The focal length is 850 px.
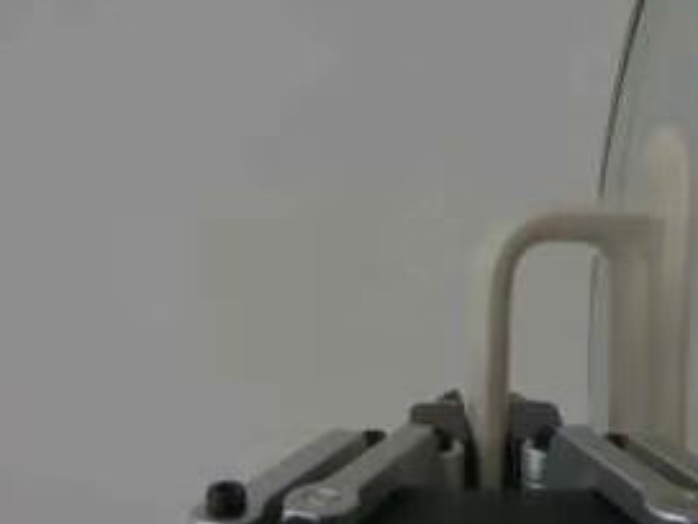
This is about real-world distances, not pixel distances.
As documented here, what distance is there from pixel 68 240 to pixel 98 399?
0.100 m

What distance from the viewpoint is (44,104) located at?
0.510m

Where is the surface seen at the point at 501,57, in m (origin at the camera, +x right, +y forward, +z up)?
(0.092, 0.493, 0.122)

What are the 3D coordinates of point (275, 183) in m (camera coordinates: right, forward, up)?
(-0.042, 0.516, 0.048)

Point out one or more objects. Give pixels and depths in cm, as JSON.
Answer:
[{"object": "cream-white plastic bar handle", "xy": [578, 324], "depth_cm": 50.8}]

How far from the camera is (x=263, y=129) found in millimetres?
510

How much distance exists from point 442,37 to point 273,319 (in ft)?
0.654

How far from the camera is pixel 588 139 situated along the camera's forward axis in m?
0.493

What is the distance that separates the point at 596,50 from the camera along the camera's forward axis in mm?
485

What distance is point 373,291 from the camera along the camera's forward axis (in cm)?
52.1

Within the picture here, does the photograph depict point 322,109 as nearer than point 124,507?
Yes

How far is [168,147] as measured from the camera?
0.513 metres

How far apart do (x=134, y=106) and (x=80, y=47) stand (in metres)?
0.045

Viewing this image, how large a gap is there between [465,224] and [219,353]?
0.170 metres

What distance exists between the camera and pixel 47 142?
0.515m

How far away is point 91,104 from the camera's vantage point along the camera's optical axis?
1.671 ft

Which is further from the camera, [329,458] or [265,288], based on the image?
[265,288]
